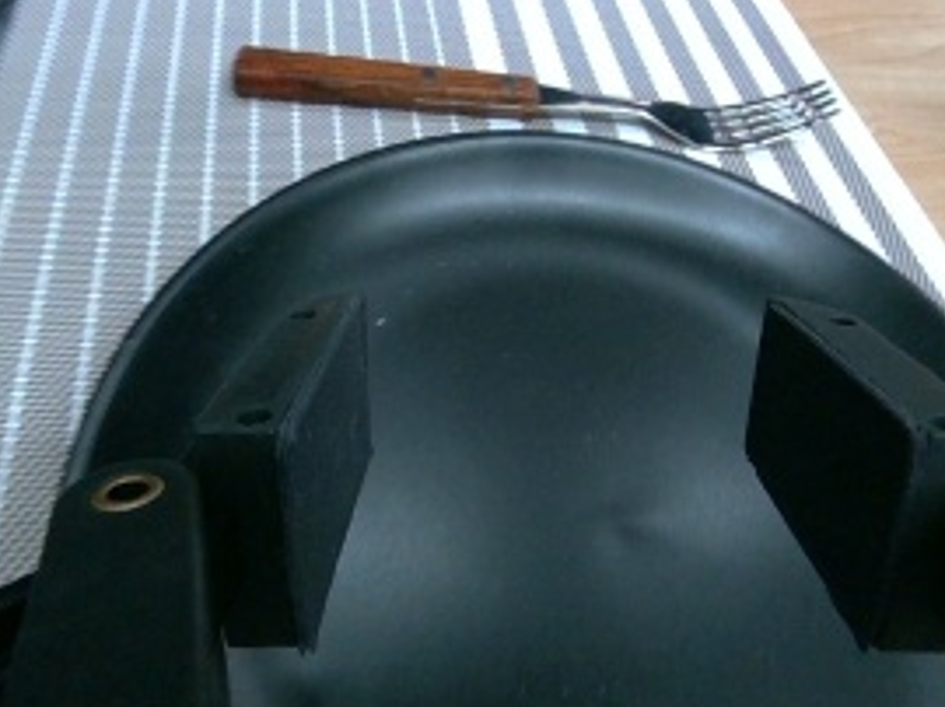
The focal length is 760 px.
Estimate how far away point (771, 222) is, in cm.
21.5
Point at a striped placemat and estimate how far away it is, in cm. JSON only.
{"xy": [124, 155], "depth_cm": 22.2}
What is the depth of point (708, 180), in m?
0.218
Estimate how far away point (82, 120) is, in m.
0.229
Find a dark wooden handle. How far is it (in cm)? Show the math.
Pixel: (285, 75)
Edge pixels: (235, 70), (538, 101)
Apparent size = √((538 − 235)² + (101 − 70)²) = 305 px
True size ≈ 9.8 cm
Depth = focal length × true size ÷ apparent size = 760 × 9.8 ÷ 305 = 24.4 cm
